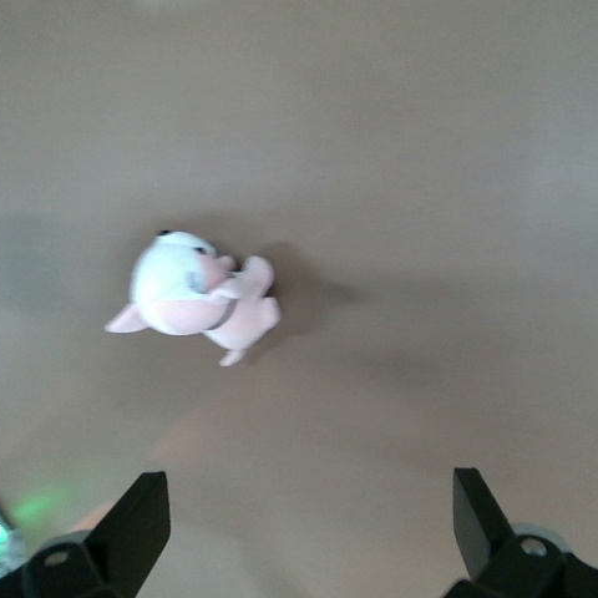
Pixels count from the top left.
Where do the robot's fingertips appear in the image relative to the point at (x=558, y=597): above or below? Above.
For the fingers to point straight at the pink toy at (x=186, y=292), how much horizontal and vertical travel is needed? Left by 146 mm, up by 30 mm.
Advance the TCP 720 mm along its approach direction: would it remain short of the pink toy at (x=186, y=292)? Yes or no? No.
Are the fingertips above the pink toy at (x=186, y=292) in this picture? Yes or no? No.
